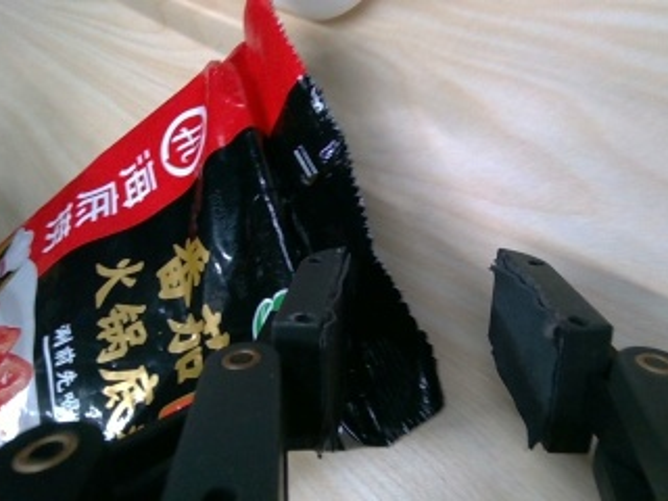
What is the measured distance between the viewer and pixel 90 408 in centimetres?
14.8

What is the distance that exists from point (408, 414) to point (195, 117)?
0.130 metres

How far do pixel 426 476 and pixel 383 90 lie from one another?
13.1 cm

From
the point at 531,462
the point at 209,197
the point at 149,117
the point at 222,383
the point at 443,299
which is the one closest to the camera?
the point at 222,383

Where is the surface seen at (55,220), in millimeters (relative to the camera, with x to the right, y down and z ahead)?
(-111, -12, 193)

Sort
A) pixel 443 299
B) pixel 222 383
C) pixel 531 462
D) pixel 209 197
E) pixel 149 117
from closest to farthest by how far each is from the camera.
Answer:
1. pixel 222 383
2. pixel 531 462
3. pixel 443 299
4. pixel 209 197
5. pixel 149 117

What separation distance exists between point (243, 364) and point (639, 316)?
0.325 ft

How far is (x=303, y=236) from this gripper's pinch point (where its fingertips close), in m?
0.034

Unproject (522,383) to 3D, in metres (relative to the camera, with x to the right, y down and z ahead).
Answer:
(0.035, 0.024, 0.080)

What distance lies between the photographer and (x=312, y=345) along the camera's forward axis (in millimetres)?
71

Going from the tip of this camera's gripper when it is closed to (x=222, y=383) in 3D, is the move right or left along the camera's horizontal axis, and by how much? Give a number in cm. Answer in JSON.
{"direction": "left", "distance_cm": 3.5}

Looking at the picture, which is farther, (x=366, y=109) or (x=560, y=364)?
(x=366, y=109)

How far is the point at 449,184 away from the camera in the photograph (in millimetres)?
144

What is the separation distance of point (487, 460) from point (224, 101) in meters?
0.140

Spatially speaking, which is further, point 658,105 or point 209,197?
point 209,197

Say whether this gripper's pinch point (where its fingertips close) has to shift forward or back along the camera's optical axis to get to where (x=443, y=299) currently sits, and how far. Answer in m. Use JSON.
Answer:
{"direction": "forward", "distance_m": 0.023}

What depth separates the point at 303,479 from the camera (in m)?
0.138

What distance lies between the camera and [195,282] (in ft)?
0.507

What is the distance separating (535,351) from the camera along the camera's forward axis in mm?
75

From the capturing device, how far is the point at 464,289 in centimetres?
13.2

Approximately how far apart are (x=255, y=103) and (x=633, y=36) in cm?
12.3

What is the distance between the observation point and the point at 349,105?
175 mm

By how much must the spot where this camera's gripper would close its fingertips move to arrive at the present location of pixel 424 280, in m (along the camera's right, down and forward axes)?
(0.009, 0.003, 0.027)

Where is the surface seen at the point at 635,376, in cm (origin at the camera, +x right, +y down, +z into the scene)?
(4.2, 1.8, 6.0)

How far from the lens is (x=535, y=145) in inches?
5.29

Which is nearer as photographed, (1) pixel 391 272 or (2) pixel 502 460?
(2) pixel 502 460
